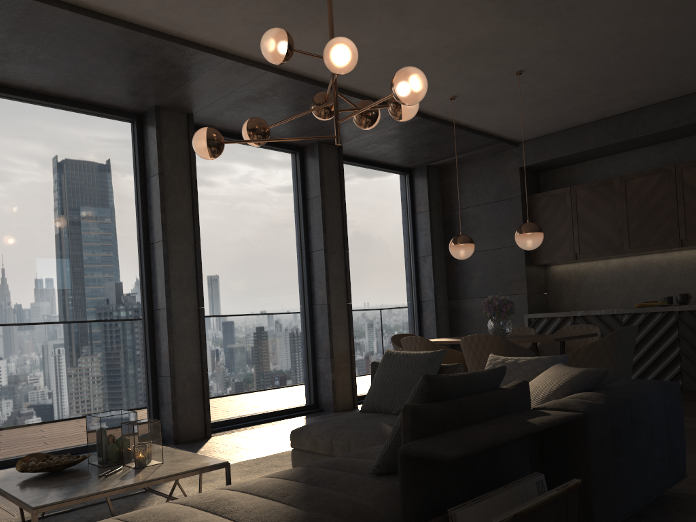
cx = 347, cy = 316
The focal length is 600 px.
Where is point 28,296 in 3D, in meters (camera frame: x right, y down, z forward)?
(-2.56, -0.16, 4.81)

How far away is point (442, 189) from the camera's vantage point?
820 centimetres

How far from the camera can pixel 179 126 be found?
551 cm

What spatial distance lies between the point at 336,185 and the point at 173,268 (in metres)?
2.31

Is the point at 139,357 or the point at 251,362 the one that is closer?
the point at 139,357

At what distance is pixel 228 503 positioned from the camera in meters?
2.09

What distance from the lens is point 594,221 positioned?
6858 mm

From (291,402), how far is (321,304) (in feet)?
3.73

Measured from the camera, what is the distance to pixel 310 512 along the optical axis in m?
2.00

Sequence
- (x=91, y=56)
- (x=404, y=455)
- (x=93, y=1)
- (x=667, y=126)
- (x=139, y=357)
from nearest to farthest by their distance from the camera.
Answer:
1. (x=404, y=455)
2. (x=93, y=1)
3. (x=91, y=56)
4. (x=139, y=357)
5. (x=667, y=126)

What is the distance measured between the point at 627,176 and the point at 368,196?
298 centimetres

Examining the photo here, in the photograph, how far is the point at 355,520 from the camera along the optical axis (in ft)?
6.40

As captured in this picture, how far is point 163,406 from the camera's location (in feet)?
17.7

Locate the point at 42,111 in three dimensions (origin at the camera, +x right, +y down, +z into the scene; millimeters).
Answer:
(-2520, -1684, 4951)

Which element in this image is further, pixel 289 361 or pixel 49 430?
pixel 289 361

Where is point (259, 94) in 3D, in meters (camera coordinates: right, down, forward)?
(-0.77, -1.92, 5.22)

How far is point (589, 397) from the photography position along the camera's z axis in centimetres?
266

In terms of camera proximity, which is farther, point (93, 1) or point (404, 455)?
point (93, 1)

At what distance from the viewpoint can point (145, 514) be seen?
80.8 inches

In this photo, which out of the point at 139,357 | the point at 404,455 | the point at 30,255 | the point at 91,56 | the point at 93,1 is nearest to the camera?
the point at 404,455

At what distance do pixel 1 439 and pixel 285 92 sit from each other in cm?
364

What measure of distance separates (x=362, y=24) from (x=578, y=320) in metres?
4.19

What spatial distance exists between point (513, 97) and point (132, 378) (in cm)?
444
